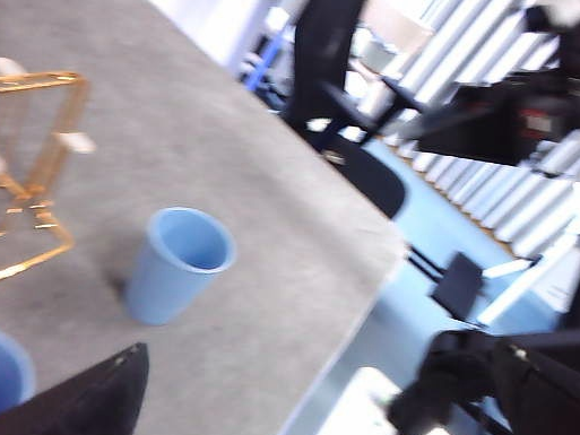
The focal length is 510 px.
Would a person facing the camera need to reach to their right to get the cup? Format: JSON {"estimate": "yes"}
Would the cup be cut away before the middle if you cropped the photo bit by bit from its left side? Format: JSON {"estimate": "yes"}
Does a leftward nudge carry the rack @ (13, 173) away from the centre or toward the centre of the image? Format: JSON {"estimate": "away from the centre"}
